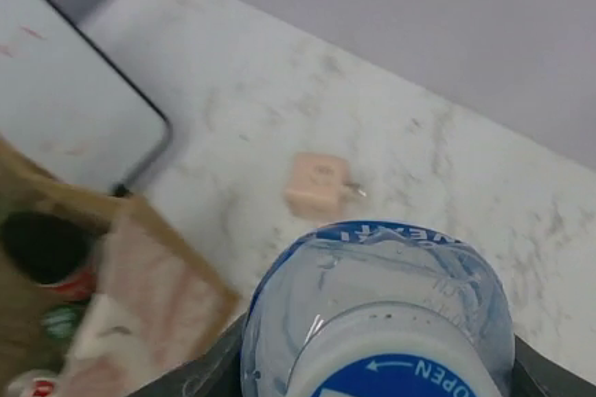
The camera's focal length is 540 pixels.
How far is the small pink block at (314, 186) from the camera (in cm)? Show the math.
True size ~ 7.7 cm
Endpoints: (289, 178), (355, 200)
Size in the image = sqrt((355 - 289)**2 + (200 - 178)**2) = 70 px
Depth = focal length * true size / size in the image = 540 * 7.7 / 70 = 59.4 cm
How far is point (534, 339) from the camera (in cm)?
54.1
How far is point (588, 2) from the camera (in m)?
0.44
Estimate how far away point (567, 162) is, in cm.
61.6
